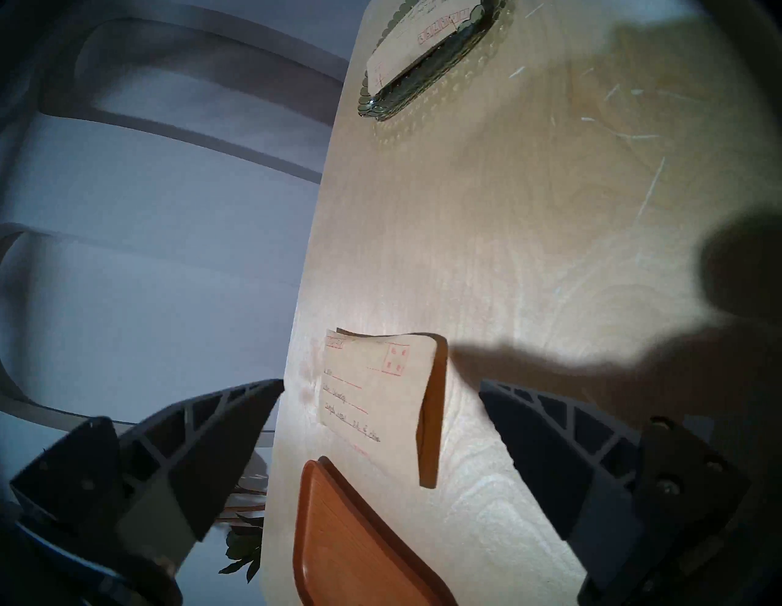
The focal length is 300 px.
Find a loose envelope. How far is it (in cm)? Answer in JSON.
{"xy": [373, 389], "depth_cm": 19.9}
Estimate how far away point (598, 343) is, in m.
0.11
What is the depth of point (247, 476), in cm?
127.2
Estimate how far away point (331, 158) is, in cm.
47.4
